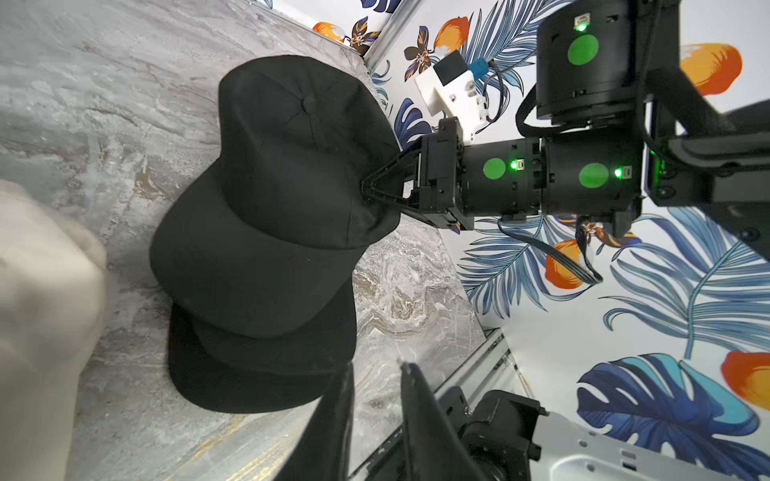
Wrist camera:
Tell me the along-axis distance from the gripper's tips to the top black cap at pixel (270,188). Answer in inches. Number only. 5.7
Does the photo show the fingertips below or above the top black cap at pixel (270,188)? Below
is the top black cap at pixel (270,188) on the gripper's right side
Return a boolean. False
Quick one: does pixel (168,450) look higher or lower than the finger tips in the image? Lower
